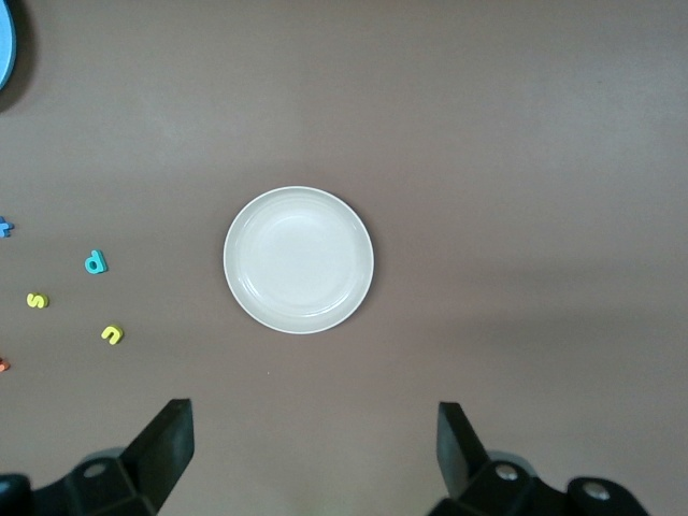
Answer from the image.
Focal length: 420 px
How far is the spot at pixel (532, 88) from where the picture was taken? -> Its depth is about 51.6 cm.
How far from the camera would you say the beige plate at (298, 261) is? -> Close to 56.6 cm.
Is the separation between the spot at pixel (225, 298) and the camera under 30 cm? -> no
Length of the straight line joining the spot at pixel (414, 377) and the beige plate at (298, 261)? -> 23.5 cm or so.
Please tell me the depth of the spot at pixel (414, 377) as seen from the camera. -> The camera is 59.7 cm from the spot at pixel (414, 377).
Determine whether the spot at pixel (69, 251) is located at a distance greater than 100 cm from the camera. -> no
